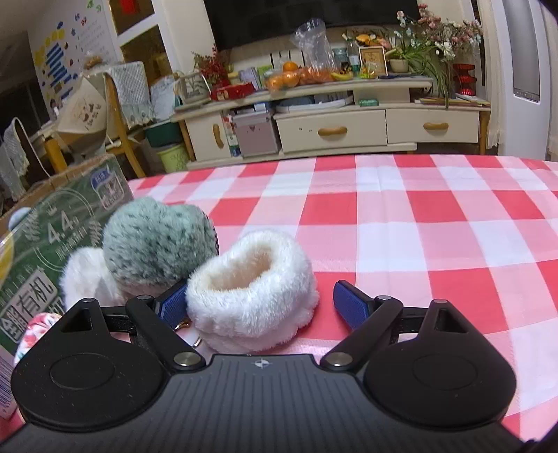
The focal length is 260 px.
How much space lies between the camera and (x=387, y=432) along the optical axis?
0.117 ft

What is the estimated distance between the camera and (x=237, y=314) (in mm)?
114

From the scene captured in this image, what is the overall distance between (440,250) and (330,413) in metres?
0.170

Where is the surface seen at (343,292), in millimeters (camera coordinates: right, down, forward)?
(37, 32, 129)

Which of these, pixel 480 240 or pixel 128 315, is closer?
pixel 128 315

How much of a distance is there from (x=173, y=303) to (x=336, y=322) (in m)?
0.091

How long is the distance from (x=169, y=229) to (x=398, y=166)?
0.266 meters

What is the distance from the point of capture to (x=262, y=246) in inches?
5.63

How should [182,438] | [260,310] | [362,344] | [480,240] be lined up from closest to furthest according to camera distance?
[182,438] < [362,344] < [260,310] < [480,240]

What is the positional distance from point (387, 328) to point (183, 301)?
0.308ft

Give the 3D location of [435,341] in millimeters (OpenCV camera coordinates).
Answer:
(49, 33, 61)

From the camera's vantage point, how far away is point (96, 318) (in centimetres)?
7.6

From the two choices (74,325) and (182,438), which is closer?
(182,438)

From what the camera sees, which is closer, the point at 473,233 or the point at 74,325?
the point at 74,325

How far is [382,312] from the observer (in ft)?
0.289

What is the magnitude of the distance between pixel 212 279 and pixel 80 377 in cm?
9.1

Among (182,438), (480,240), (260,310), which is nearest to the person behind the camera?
(182,438)

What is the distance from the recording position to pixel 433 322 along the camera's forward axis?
7.4 cm

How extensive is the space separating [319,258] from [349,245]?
0.085 ft

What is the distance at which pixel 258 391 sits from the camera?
0.050 meters

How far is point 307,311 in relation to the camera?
0.435 feet

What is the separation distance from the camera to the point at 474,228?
17.2cm

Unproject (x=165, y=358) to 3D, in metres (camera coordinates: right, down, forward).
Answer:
(-0.029, 0.035, 0.062)
